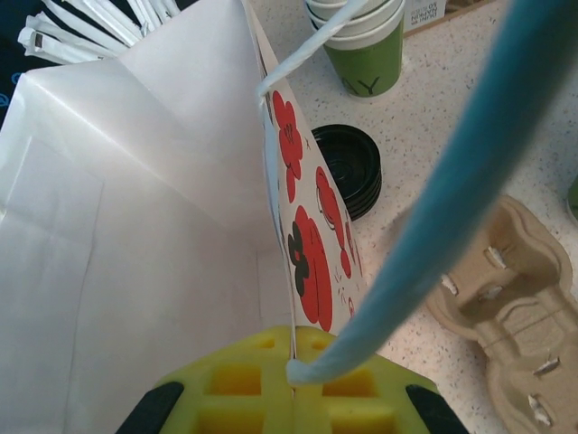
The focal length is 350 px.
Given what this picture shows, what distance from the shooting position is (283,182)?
0.13 meters

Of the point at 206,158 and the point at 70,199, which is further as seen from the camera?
the point at 206,158

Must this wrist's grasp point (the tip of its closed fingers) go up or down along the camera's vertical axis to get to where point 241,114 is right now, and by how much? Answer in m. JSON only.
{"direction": "up", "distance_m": 0.090}

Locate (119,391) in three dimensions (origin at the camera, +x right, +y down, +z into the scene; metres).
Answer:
(-0.083, 0.085, 0.170)

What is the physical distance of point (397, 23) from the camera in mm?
304

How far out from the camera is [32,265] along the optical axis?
152 mm

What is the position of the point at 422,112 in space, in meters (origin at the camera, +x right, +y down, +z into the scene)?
(0.142, -0.110, 0.373)

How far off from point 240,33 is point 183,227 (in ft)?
0.45

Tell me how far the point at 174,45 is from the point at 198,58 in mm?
11

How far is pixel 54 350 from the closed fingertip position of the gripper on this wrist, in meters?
0.12

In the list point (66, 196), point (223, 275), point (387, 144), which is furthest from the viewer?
point (387, 144)

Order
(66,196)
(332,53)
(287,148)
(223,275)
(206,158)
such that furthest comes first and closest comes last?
(332,53)
(223,275)
(206,158)
(66,196)
(287,148)

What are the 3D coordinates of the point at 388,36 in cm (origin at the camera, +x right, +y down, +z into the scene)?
(8.8, -15.8, 30.8)

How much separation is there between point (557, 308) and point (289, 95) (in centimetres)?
23.5

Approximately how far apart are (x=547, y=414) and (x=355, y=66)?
325mm

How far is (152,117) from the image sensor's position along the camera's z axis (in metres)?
0.19

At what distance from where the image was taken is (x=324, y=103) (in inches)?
16.53

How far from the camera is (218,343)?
248 mm

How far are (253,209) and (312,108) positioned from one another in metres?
0.20

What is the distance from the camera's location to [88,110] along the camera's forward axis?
0.18 meters

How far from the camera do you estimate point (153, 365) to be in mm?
191

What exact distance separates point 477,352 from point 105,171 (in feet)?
1.00

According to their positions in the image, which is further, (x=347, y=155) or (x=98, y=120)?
(x=347, y=155)

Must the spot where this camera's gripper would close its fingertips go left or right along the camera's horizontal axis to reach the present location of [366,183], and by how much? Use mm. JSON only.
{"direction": "right", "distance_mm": 68}

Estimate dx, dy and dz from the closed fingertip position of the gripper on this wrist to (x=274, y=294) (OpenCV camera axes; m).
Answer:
(-0.015, 0.037, 0.231)

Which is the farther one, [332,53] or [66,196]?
[332,53]

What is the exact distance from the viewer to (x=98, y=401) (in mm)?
160
